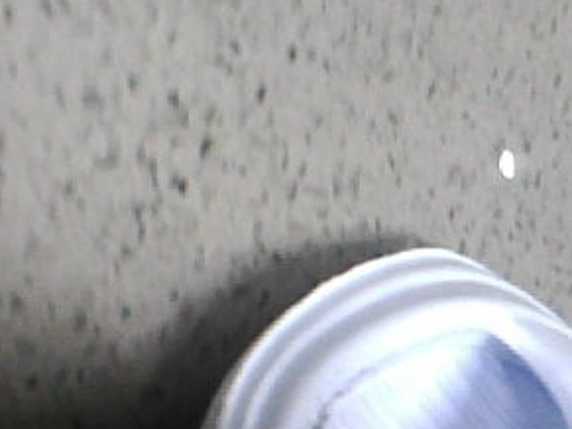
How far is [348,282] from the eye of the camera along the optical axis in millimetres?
138

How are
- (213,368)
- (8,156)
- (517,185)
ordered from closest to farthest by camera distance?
(8,156), (213,368), (517,185)

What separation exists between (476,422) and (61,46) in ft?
0.28

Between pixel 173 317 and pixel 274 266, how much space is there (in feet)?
0.06

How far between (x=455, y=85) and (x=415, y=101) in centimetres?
1.0

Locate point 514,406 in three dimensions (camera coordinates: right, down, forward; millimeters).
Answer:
(36, 30, 156)

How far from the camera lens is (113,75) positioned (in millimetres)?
116

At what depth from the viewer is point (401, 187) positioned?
156 mm

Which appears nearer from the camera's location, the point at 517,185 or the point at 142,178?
the point at 142,178

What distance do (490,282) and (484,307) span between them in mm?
11

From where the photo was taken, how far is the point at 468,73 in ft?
0.54

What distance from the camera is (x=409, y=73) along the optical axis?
15.5cm

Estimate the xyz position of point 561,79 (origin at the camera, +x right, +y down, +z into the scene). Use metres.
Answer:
(0.051, -0.025, 0.185)

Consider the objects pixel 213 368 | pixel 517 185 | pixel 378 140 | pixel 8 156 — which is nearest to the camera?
pixel 8 156

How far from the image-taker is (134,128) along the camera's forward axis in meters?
0.12

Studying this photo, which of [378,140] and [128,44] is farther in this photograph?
[378,140]

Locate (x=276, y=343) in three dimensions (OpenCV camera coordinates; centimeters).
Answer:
(-0.1, 1.6, 11.9)

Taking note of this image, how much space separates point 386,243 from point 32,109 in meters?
0.07

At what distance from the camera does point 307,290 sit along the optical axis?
0.14 m

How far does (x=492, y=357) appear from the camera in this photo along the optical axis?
6.06 inches

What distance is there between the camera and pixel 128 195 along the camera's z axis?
11.9 cm

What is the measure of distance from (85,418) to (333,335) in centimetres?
3.4

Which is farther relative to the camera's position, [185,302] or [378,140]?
[378,140]
